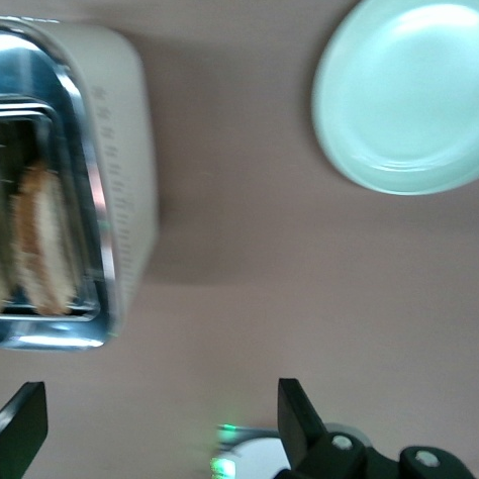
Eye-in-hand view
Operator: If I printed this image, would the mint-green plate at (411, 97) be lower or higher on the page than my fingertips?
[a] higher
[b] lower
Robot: [a]
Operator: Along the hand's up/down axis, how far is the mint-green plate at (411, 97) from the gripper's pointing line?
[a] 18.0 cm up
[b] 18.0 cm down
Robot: [a]
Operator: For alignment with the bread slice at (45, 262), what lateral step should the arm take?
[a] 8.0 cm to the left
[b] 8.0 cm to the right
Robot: [a]
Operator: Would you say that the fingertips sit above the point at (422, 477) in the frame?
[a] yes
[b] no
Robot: [a]
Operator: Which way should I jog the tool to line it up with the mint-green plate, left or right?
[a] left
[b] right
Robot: [b]
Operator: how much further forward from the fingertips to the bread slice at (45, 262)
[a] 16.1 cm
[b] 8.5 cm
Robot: [b]
